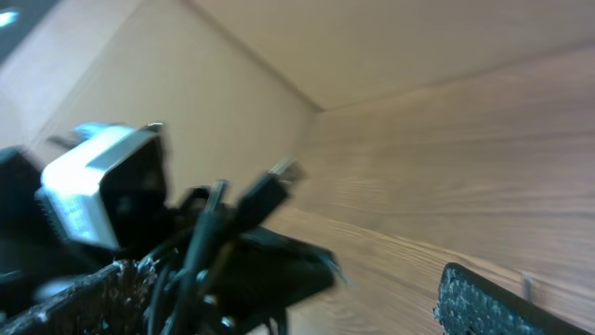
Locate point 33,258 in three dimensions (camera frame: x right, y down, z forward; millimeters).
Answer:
(-142, 50, 162)

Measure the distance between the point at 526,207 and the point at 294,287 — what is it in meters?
0.43

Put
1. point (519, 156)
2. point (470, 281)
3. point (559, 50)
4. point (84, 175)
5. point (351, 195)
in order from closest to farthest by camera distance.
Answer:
1. point (470, 281)
2. point (84, 175)
3. point (519, 156)
4. point (559, 50)
5. point (351, 195)

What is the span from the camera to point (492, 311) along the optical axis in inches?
2.77

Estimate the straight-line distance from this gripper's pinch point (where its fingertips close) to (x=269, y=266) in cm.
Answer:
5.6

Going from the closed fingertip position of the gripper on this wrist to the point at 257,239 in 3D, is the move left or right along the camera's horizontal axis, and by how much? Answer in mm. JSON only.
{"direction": "left", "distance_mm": 19}

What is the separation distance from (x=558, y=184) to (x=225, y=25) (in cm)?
88.6

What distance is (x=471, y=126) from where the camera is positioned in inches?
22.53

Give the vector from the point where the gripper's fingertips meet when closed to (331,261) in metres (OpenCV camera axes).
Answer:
(0.018, 0.012, 0.054)

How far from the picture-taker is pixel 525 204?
0.43 m

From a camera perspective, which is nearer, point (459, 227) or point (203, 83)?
point (459, 227)

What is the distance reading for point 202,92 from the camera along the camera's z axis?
40.22 inches

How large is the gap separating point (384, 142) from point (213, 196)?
0.62 meters

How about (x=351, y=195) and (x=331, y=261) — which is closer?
(x=331, y=261)

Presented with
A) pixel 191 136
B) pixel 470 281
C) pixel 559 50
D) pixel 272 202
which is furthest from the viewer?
pixel 191 136

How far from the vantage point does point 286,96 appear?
1.14m

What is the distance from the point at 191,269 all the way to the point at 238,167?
0.93 metres

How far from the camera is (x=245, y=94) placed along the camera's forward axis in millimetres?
1077

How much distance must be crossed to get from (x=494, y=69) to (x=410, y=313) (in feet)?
1.61

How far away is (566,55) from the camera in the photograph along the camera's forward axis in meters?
0.49

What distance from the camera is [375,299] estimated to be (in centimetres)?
55.5

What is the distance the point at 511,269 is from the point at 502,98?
31.1 centimetres

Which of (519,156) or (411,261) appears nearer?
(519,156)

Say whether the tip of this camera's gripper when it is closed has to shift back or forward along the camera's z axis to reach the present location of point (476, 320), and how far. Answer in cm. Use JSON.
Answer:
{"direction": "back", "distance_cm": 1.7}

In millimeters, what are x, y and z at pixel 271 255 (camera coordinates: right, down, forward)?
(-12, 45, 153)

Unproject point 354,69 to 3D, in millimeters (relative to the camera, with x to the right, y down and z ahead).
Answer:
(160, -259, 809)

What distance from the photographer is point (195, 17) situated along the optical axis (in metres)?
1.02
